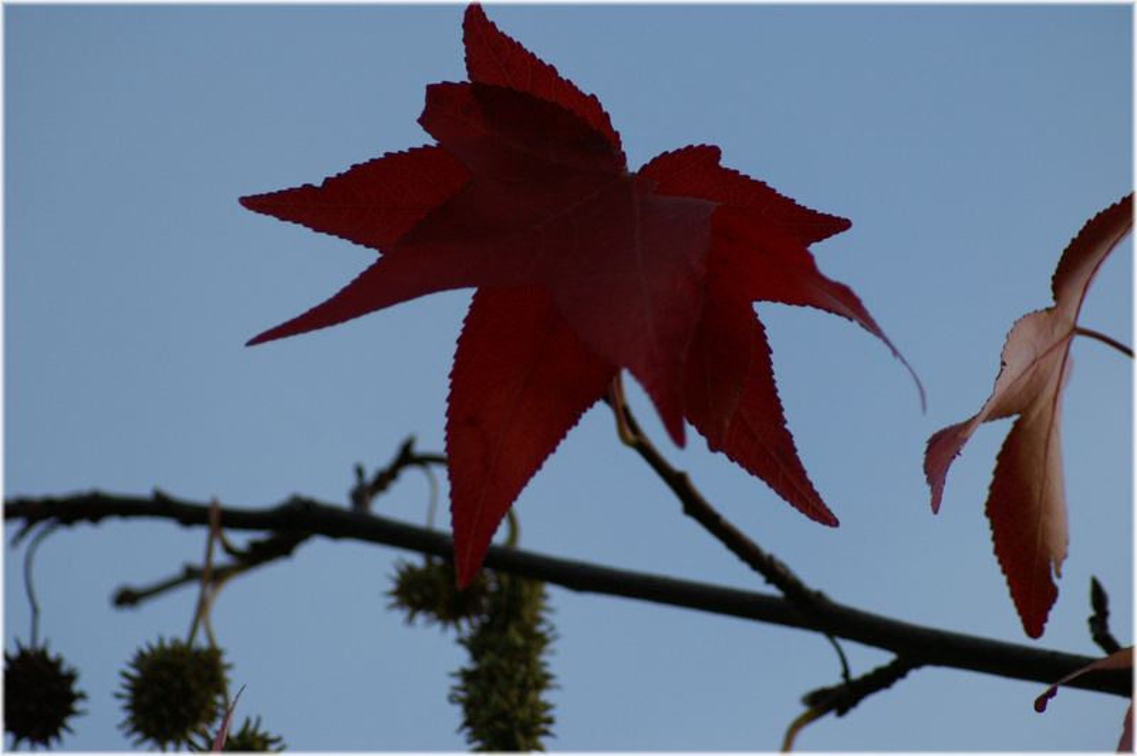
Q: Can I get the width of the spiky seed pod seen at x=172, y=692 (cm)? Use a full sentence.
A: A gripper closing on the spiky seed pod seen at x=172, y=692 needs an opening of about 3.2 centimetres.
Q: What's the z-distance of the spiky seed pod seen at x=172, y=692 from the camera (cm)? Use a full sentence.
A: The z-distance from the camera to the spiky seed pod seen at x=172, y=692 is 44.8 centimetres.
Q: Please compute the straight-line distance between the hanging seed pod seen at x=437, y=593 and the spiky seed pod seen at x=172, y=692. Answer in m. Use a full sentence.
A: The vector from the hanging seed pod seen at x=437, y=593 to the spiky seed pod seen at x=172, y=692 has a length of 0.086 metres.
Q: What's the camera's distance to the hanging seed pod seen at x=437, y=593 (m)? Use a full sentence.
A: The camera is separated from the hanging seed pod seen at x=437, y=593 by 0.499 metres.
